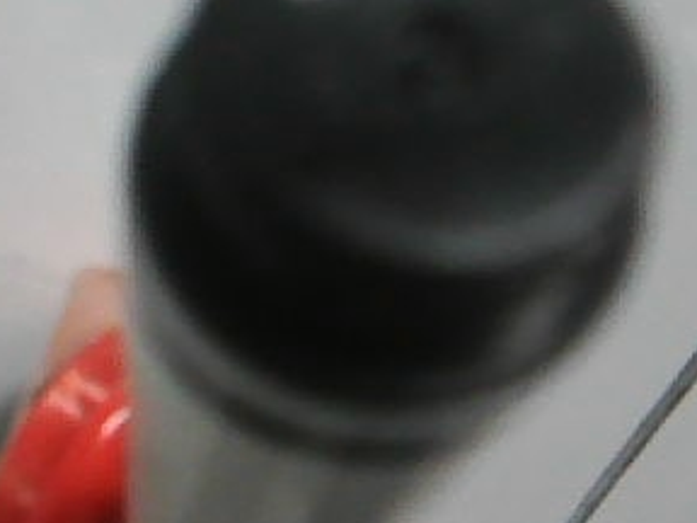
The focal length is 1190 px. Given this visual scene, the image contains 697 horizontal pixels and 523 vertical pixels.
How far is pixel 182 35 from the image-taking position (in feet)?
0.28

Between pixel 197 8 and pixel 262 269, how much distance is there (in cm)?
1.9

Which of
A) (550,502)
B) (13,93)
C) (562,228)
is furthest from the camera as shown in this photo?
(550,502)

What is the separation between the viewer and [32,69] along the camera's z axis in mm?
82

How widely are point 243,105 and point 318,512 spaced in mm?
36

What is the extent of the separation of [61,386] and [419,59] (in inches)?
1.44

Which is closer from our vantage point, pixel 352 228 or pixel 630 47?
pixel 352 228

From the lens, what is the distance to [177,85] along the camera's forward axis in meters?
0.08

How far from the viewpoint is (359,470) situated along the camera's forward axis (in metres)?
0.10

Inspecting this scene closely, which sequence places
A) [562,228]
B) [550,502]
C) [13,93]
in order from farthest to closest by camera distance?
[550,502], [562,228], [13,93]

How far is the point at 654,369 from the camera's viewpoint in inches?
6.12

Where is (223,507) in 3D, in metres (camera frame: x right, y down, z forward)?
(-0.010, 0.019, 0.092)

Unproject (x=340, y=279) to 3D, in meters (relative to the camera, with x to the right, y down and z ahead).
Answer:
(-0.001, 0.001, 0.085)

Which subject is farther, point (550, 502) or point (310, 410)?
point (550, 502)

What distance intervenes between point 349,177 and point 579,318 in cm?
4.9

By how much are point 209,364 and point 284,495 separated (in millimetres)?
14

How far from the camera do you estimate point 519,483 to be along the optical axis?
160mm

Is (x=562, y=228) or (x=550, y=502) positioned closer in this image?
(x=562, y=228)

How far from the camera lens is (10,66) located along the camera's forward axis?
0.08m

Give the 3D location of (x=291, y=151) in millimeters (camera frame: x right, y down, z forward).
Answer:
(-4, -8, 82)

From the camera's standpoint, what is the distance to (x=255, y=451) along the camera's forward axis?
0.293 ft

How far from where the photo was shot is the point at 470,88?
0.293 feet
